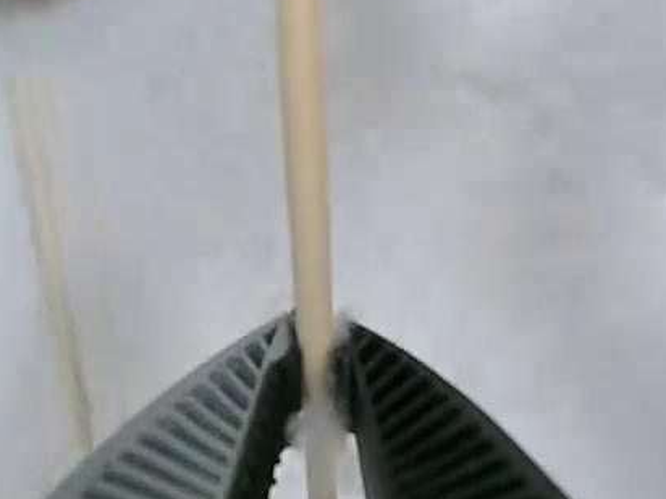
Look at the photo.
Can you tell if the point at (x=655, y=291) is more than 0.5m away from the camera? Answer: no
